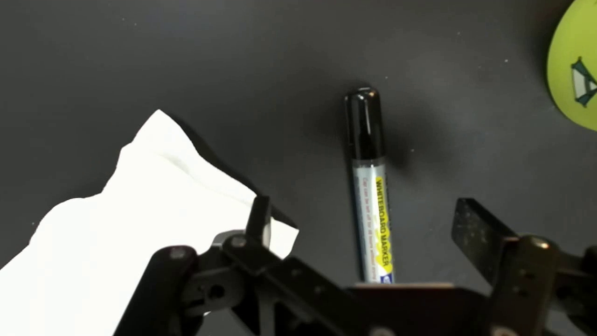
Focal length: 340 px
I want to know how far the marker at [369, 186] is from the camera. Report lengths in inches. Return JSON.
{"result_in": 7.4}

How much distance separates the camera from pixel [279, 58] (inches)? Return JSON.
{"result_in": 6.9}

Tell me how far into the scene pixel [443, 108] sits, measured from the camera. Report lengths in inches. Return JSON.
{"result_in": 7.3}

how far past pixel [179, 52] is pixel [61, 318], depth-wise
Report lengths in inches. Return JSON.
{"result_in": 1.9}

